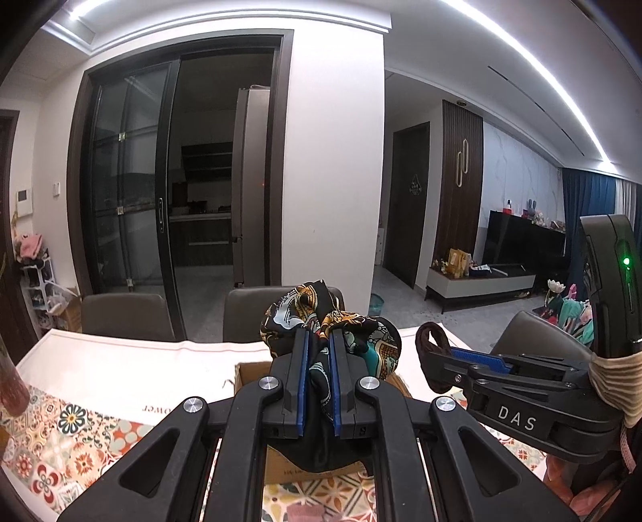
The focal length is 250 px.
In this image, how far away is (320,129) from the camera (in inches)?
48.22

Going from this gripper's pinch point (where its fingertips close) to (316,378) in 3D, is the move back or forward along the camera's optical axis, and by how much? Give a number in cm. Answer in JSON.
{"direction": "back", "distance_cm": 3.6}

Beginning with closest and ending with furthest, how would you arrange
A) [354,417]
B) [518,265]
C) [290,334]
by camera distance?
[354,417]
[290,334]
[518,265]

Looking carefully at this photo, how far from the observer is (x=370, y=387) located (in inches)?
2.96

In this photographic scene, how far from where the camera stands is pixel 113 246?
1.26 m

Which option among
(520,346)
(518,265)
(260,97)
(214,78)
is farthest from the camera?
(518,265)

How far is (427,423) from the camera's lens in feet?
0.20

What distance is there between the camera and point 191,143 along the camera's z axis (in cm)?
279.7

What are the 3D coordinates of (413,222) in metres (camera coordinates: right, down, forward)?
(1.214, -0.650, 2.950)

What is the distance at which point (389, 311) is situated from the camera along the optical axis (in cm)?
238.0

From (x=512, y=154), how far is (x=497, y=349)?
10.687ft

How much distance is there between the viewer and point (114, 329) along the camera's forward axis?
0.57m

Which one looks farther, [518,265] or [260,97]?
[518,265]

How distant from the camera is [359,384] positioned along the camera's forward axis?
7.8 cm

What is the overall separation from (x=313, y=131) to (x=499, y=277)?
2604mm

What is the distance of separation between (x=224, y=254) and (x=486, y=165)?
364.6cm

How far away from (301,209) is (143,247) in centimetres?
107.9

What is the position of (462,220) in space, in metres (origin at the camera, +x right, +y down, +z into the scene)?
(1.644, -0.599, 2.434)

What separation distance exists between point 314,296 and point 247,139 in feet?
5.08

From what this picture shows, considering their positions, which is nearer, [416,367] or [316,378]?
[316,378]

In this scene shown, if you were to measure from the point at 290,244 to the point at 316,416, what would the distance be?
1359 mm

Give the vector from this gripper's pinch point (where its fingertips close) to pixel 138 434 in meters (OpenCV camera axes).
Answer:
(-0.341, 0.271, 0.166)

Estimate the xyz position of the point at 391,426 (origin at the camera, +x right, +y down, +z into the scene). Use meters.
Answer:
(0.020, 0.042, 0.056)

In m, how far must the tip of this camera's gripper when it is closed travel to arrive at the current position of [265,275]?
1.43

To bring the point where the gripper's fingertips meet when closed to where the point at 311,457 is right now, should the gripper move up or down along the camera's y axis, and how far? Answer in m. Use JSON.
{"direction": "down", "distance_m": 0.038}

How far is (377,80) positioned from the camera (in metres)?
1.16

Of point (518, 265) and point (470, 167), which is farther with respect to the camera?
point (518, 265)
